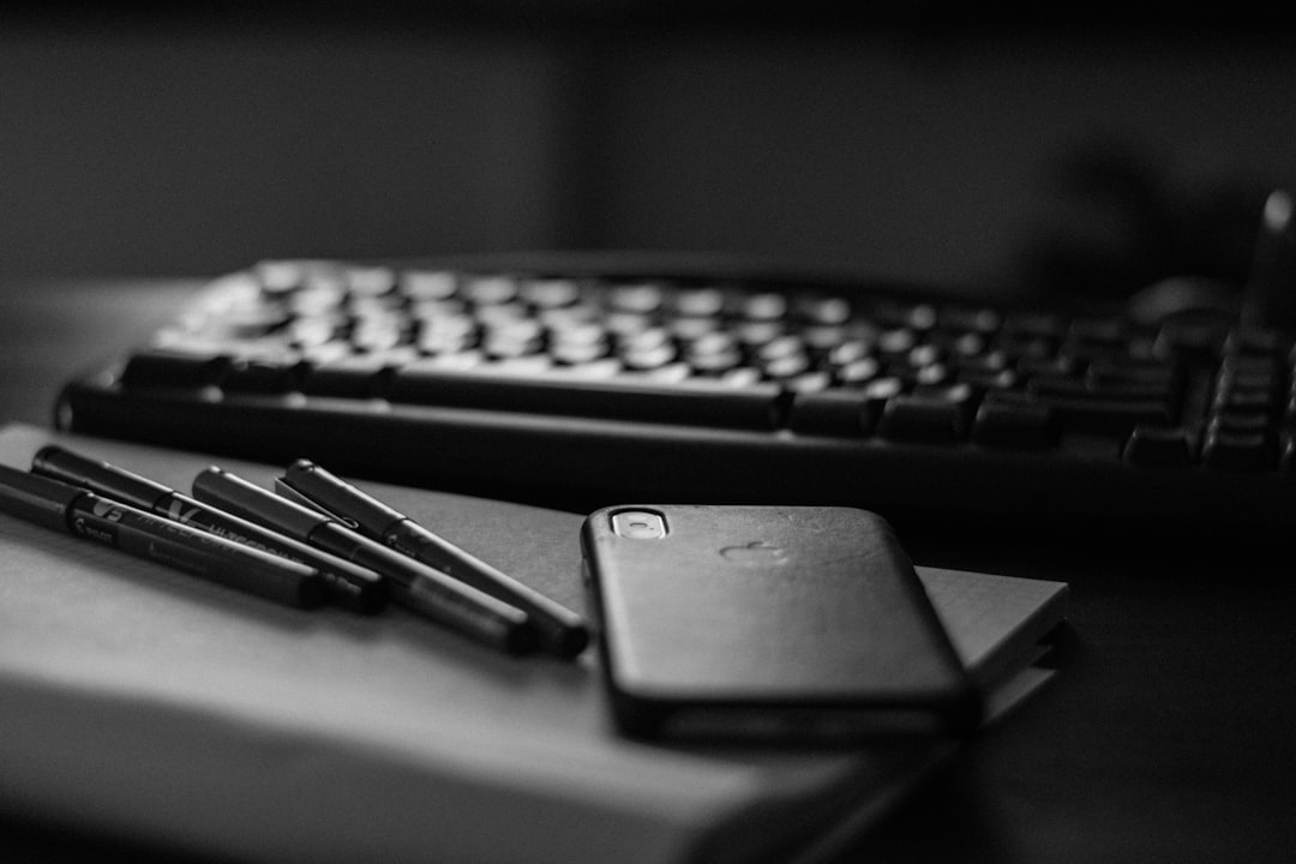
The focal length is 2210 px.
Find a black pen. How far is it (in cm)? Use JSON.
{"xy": [213, 522], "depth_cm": 54.8}
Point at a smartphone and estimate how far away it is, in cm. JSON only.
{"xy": [767, 625], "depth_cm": 47.6}
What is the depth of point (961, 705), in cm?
44.8
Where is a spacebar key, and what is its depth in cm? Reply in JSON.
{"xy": [589, 394], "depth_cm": 66.6}
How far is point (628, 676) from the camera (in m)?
0.451
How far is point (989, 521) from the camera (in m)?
0.620
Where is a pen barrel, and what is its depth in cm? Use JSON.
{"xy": [195, 552], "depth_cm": 53.0}
